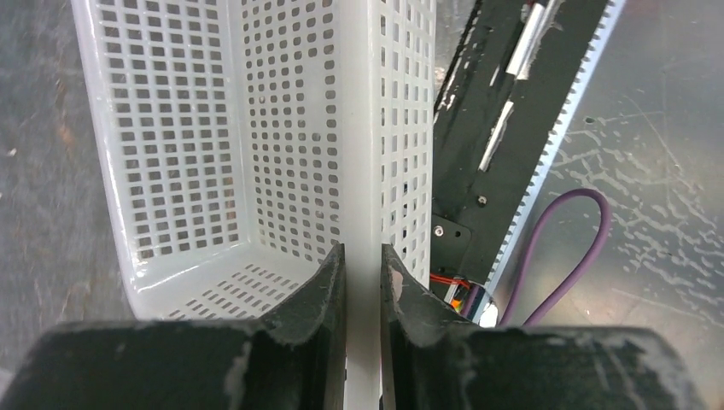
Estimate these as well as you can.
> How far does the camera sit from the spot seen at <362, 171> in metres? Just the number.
0.138
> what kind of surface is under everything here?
Scuffed grey, metal-looking surface
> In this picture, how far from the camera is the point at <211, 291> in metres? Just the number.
0.278
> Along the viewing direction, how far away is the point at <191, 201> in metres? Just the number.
0.296
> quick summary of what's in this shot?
A dark gripper is closed around the edge of a white perforated plastic basket, with a black strip of hardware and a purple cable on a scuffed grey surface beside it.
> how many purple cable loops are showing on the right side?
There is one purple cable loop.
